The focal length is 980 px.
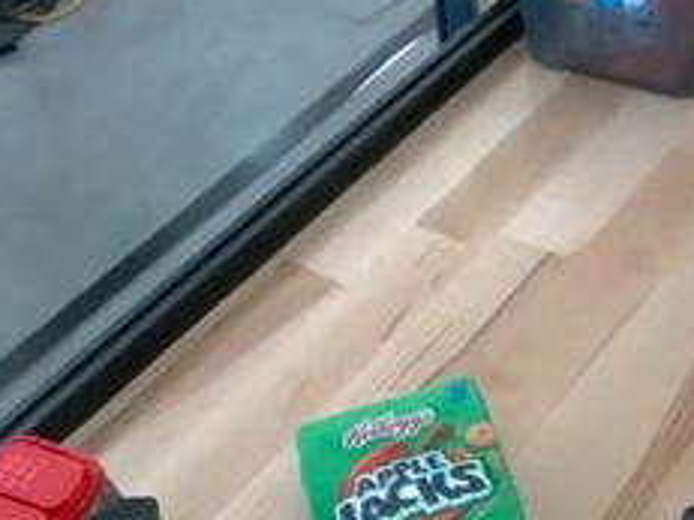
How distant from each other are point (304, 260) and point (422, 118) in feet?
0.433

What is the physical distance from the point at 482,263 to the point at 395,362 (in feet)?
0.247

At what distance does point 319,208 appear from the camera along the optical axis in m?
0.559

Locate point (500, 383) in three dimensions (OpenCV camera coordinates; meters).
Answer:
(0.069, 0.056, 0.437)

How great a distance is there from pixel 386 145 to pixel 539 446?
239 millimetres

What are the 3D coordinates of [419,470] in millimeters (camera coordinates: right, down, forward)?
(27, 79, 359)

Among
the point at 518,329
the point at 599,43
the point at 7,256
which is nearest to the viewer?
the point at 518,329

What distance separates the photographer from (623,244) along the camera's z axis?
0.485 meters

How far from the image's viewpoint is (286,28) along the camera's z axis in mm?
2821

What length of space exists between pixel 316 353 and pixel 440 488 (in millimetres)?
139

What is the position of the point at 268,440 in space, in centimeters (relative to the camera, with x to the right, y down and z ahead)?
(-3.6, 8.3, 44.0)

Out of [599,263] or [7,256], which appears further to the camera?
[7,256]

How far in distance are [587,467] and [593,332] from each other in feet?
0.248

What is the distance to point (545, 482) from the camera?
15.40 inches

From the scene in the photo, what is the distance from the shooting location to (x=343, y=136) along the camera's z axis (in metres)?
0.579

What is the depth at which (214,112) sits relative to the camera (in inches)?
101.38

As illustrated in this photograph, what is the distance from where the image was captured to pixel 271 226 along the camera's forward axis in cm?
53.8

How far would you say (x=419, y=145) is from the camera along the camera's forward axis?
587 mm

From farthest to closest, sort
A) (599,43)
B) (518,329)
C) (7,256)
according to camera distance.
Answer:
(7,256), (599,43), (518,329)

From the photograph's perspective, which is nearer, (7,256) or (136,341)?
(136,341)

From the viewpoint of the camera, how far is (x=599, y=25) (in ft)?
1.880

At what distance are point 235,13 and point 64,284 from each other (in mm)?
1148

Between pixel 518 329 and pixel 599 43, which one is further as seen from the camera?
pixel 599 43
